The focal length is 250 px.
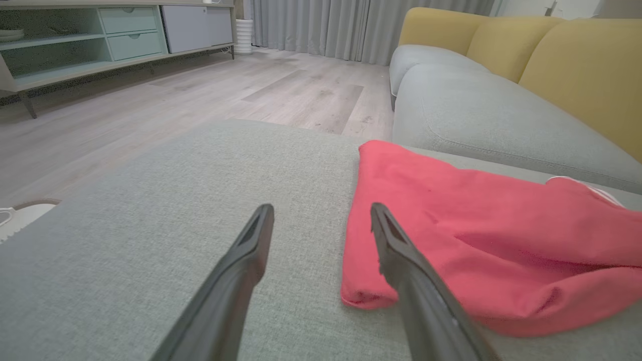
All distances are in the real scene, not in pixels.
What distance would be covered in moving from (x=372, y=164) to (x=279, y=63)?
9.360 ft

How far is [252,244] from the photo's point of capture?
0.081 metres

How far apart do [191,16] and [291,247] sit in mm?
2494

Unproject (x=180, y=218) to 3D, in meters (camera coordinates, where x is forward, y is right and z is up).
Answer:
(0.225, -0.130, -0.025)

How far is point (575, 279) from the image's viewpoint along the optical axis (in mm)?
151

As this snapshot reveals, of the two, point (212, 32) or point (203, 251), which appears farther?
point (212, 32)

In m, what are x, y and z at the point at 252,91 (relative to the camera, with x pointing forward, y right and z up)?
(1.797, -0.507, 0.745)

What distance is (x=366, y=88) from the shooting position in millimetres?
2170

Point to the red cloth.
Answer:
(451, 241)

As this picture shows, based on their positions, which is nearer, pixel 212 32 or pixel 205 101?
pixel 205 101

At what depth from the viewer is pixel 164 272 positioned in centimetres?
18.0

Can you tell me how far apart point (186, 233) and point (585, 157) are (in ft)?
2.519

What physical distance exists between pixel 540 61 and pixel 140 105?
85.17 inches

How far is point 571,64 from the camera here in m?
0.929

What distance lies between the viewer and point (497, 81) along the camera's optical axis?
102.6 centimetres

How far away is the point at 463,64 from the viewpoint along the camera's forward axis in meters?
1.494

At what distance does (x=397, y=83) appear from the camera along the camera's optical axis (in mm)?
1679

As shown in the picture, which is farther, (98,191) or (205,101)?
(205,101)
